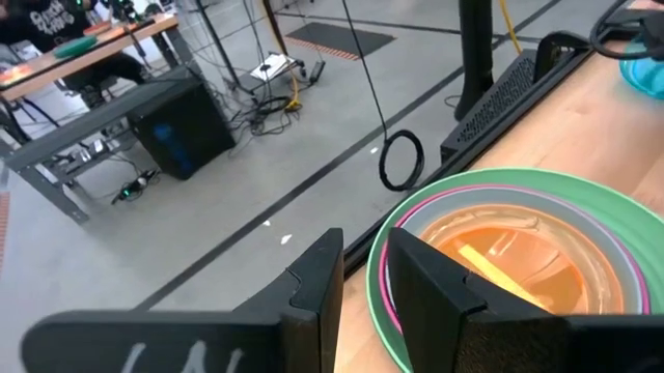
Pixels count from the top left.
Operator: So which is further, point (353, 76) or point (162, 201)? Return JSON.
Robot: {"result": "point (353, 76)"}
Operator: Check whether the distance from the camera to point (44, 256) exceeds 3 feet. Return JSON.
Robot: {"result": true}
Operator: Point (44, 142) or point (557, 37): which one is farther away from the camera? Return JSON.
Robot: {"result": "point (44, 142)"}
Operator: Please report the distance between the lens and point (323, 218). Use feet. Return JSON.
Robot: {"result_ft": 5.4}
